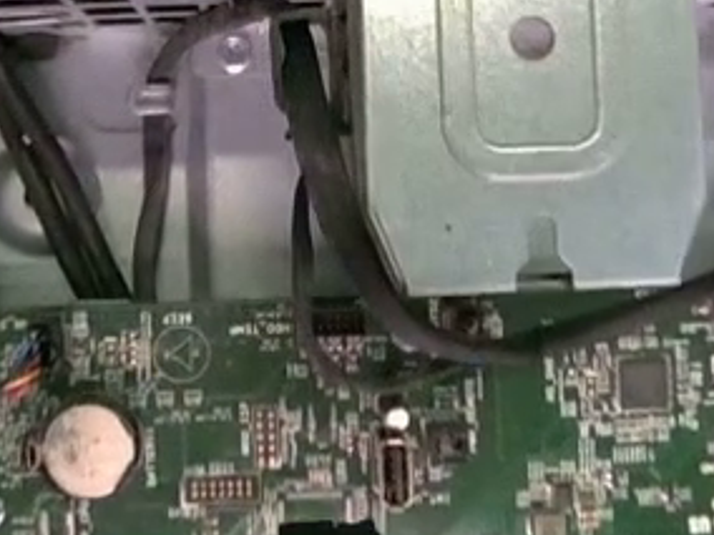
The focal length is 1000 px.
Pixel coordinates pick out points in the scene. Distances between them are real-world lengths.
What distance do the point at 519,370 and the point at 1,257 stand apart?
0.12 meters

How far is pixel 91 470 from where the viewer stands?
8.49 inches

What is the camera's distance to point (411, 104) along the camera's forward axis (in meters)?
0.14

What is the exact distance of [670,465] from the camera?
9.21 inches

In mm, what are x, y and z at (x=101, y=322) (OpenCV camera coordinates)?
(-56, 12, 220)

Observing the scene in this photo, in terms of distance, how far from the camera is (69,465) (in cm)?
21.5

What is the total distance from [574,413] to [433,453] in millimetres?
33

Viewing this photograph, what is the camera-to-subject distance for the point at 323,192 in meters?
0.15

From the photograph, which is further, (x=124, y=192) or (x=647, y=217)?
(x=124, y=192)

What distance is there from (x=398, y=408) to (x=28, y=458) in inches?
3.13

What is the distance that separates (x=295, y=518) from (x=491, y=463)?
4.5 cm

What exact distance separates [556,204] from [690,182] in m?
0.02

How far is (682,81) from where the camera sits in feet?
0.47

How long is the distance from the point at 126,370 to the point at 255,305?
0.104 feet

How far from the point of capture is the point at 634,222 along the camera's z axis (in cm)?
14.4

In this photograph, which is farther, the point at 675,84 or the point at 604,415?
the point at 604,415

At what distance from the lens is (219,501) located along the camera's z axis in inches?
8.86

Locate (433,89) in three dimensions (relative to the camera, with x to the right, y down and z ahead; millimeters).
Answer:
(11, -25, 140)

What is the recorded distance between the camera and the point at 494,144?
14.1 cm

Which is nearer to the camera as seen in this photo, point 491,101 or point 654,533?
point 491,101

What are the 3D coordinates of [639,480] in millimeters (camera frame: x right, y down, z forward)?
(62, 47, 234)
